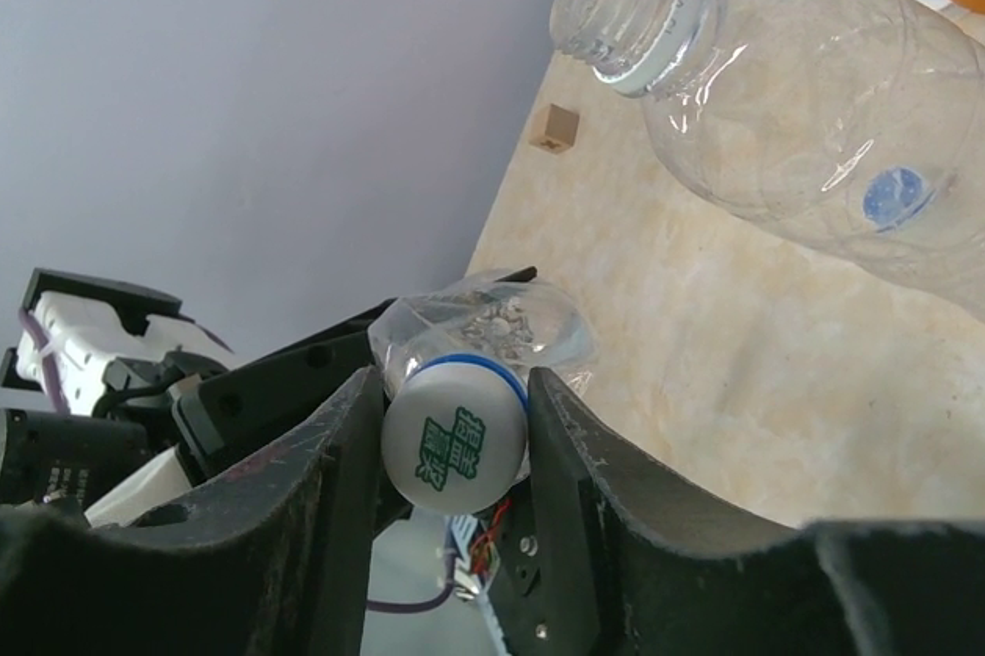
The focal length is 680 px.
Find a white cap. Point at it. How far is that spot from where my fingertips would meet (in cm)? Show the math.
Where the fingertips would meet: at (456, 378), depth ≈ 14.9 cm
White cap: at (453, 421), depth ≈ 13.5 cm
Forward = object depth − fingertip depth = 13.5 − 14.9 = -1.4 cm
Right of the fingertips ≈ 0.0 cm
Down from the fingertips ≈ 0.7 cm
Distance = √(forward² + right² + down²) = √((-1.4)² + 0.0² + 0.7²) = 1.6 cm
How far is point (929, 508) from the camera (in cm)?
24.7
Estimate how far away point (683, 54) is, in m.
0.141
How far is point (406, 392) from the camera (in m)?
0.137
